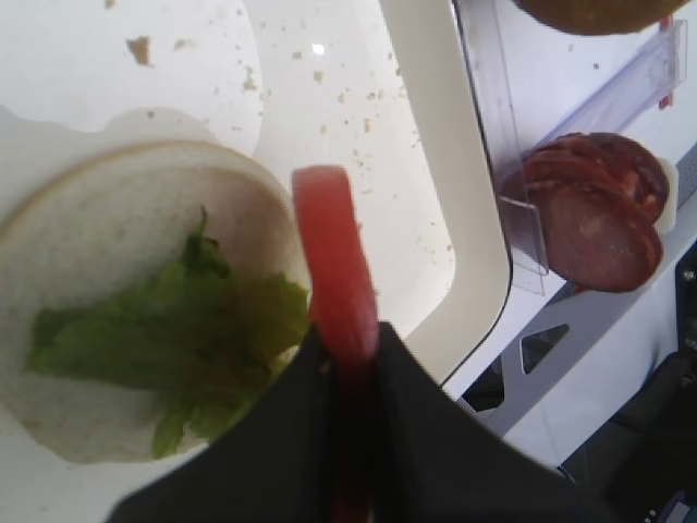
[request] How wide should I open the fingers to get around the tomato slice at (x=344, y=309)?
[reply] 0.4 inches
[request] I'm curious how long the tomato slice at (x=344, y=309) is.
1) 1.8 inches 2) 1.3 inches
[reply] 1)
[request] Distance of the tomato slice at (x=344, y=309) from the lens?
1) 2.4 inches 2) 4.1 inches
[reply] 2)
